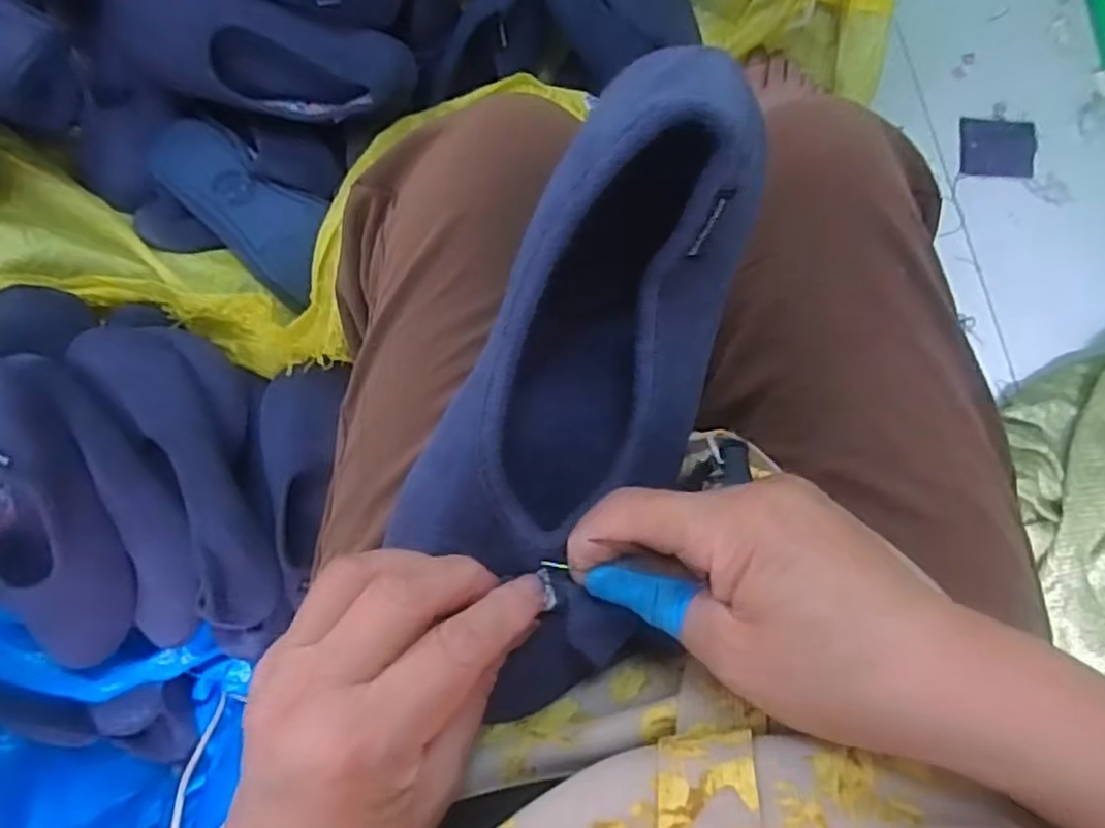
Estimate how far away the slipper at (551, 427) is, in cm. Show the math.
Edges: (674, 48), (489, 723)
Actual span across the line of sight: about 25.2 cm
Apparent span = sqrt((674 - 489)^2 + (723 - 48)^2) = 700 px
Focal length: about 730 px
Distance = focal length * actual span / apparent span = 730 * 25.2 / 700 = 26.3 cm
